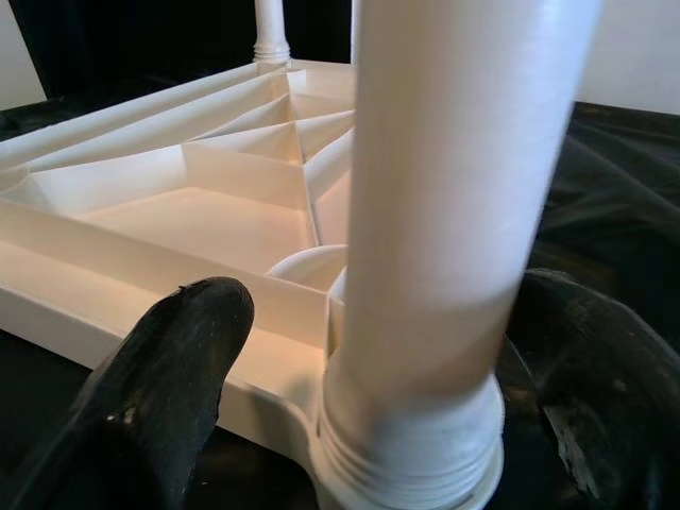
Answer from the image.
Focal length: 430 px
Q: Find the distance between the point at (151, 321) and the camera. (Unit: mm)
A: 72 millimeters, roughly.
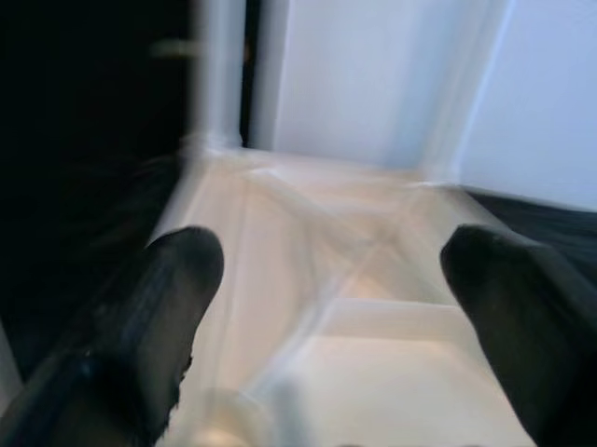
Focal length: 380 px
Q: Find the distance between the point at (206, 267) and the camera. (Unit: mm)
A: 92 millimeters, roughly.
